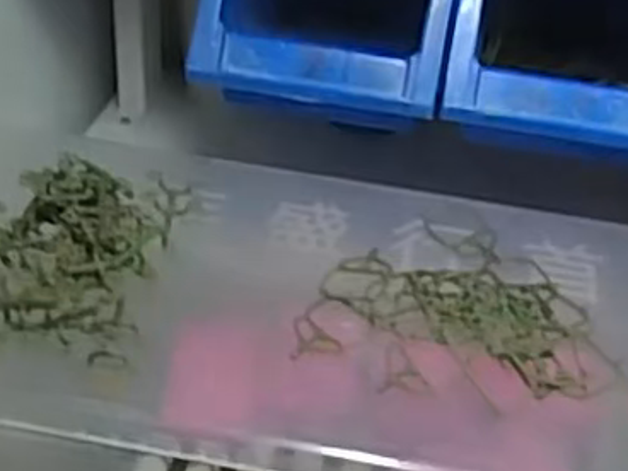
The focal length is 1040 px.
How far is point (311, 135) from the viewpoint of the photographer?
79.0 cm

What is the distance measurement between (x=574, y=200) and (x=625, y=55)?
206 millimetres

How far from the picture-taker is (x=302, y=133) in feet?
2.606

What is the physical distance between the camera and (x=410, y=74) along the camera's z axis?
0.494m

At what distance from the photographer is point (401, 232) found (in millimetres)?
469

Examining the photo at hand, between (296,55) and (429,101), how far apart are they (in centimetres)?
6.9

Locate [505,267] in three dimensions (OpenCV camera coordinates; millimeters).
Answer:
(84, 14, 451)

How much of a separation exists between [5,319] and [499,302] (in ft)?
0.647

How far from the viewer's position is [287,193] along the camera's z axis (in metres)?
0.484

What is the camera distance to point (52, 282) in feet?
1.394

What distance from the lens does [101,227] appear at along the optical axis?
43.4cm

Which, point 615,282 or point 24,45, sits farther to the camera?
point 24,45

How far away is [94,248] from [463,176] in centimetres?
39.7

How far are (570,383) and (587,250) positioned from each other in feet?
0.297

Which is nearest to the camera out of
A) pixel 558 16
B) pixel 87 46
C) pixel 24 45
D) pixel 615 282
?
pixel 615 282

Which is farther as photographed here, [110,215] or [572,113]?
[572,113]

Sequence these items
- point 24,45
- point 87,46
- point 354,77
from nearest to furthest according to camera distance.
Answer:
point 354,77, point 24,45, point 87,46

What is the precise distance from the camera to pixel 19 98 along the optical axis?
0.636m

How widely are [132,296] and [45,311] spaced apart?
0.034 m

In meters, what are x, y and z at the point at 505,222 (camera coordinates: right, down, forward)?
(0.089, -0.006, 0.479)

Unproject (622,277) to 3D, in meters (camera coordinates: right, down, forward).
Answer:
(0.137, 0.018, 0.456)

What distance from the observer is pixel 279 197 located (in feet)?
1.583

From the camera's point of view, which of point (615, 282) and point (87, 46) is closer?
point (615, 282)
